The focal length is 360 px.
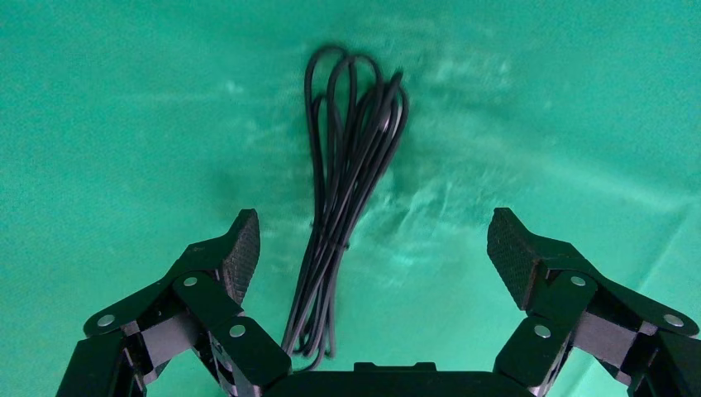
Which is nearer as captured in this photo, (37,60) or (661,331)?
(661,331)

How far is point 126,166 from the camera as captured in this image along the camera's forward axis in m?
0.171

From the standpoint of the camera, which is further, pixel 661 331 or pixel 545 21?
pixel 545 21

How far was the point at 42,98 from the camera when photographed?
0.515 ft

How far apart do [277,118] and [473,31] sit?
0.095m

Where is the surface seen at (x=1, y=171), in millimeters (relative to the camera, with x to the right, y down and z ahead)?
(-163, -14, 166)

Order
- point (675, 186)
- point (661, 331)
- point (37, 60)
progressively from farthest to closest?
point (675, 186)
point (37, 60)
point (661, 331)

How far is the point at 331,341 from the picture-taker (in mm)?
207

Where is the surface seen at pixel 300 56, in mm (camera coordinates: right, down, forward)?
(-23, -64, 158)

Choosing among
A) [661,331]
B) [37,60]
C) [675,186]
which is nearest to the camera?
[661,331]

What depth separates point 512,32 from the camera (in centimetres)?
15.5

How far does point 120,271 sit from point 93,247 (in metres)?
0.018

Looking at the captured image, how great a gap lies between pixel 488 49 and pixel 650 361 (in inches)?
5.01

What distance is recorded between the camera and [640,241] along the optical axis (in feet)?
0.673

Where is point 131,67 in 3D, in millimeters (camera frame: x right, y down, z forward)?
(-96, -59, 155)

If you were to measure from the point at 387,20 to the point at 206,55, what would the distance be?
0.079 metres

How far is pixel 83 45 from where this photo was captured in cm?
15.1

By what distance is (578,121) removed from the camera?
17.3cm

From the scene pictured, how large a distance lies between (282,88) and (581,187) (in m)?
0.160

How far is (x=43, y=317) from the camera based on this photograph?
0.638 feet

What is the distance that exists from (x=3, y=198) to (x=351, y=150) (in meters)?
0.167

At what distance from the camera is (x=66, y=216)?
0.579ft
